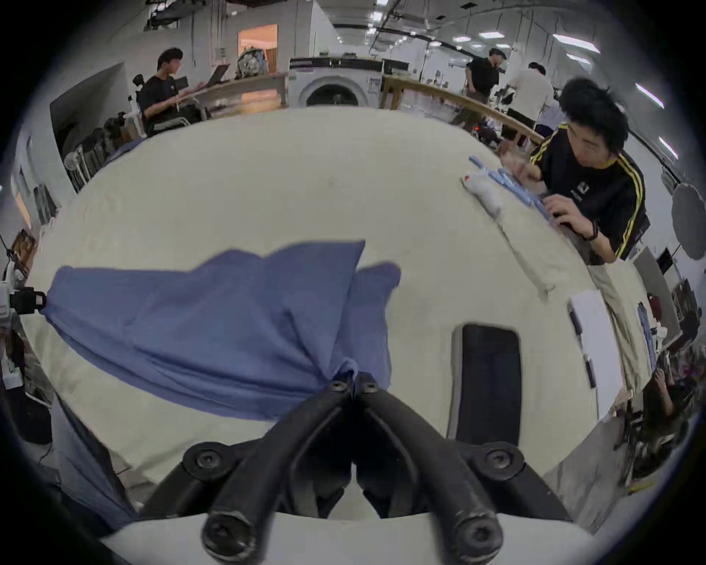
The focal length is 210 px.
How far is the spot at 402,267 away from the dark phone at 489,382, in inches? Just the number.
5.7

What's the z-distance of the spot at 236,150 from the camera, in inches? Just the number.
14.9

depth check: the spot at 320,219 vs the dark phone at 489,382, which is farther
spot at 320,219

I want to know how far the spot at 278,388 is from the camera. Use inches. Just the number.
5.2

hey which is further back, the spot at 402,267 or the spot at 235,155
spot at 235,155

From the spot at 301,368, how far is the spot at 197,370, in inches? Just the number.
3.7

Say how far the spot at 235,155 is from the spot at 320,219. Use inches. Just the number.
12.6

